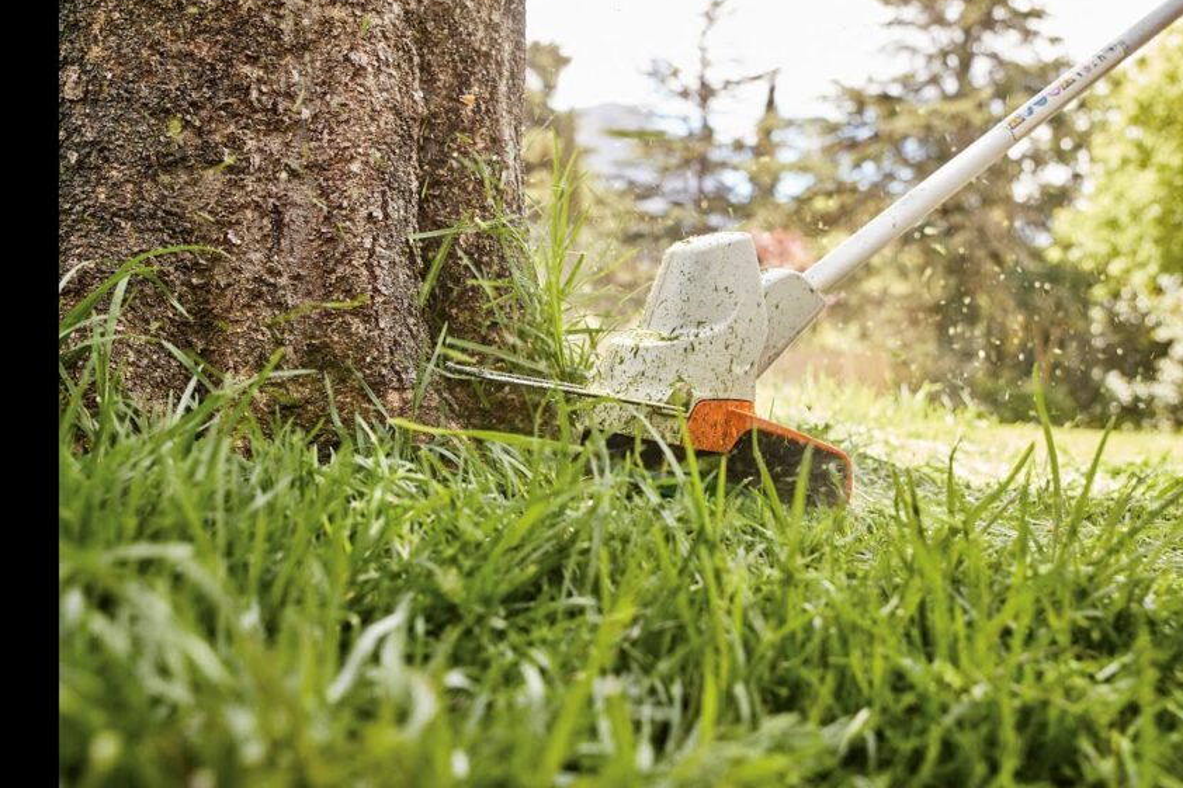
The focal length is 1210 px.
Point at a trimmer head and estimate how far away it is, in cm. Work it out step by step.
Position in the image: (717, 365)
Opposite edges: (665, 256), (783, 497)
Apparent size = √((783 - 665)² + (497 - 256)²) = 268 px
Actual size ≈ 24.4 cm
Distance = focal length × actual size / apparent size = 1210 × 24.4 / 268 = 110.2 cm
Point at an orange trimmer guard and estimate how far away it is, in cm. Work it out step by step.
Position in the image: (772, 447)
Opposite edges: (689, 417), (850, 486)
Apparent size = √((850 - 689)² + (486 - 417)²) = 175 px
Actual size ≈ 15.8 cm
Distance = focal length × actual size / apparent size = 1210 × 15.8 / 175 = 109.2 cm
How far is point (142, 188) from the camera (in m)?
0.969
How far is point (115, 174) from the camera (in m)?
0.967
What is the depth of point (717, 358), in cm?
108.3
